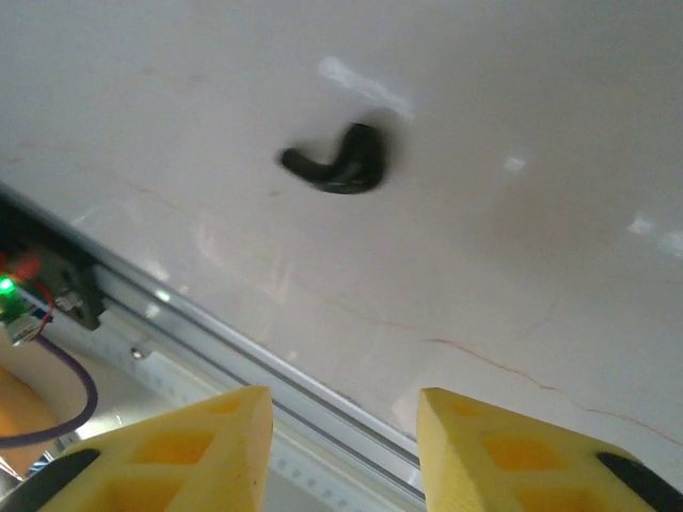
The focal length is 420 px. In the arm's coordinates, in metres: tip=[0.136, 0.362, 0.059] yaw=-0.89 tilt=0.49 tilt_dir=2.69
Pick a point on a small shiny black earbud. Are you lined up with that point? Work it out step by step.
Small shiny black earbud: pixel (356, 170)
Where the gripper would land: (411, 283)
Offset right in the image ~ -0.015 m
Offset up in the image ~ 0.038 m
Image right, in the arm's axes = (cos(yaw), sin(yaw)) = (cos(-0.89), sin(-0.89)) = (0.629, -0.777)
Image up, in the arm's axes = (-sin(yaw), cos(yaw)) = (0.777, 0.629)
Move = offset right * image right + offset up * image up = -0.015 * (0.629, -0.777) + 0.038 * (0.777, 0.629) = (0.020, 0.036) m
Goal = tip + move = (0.136, 0.362) + (0.020, 0.036) = (0.156, 0.398) m
Length of the move = sqrt(0.020**2 + 0.036**2) = 0.041 m
Lined up (within 0.02 m)? 0.041 >= 0.02, so no
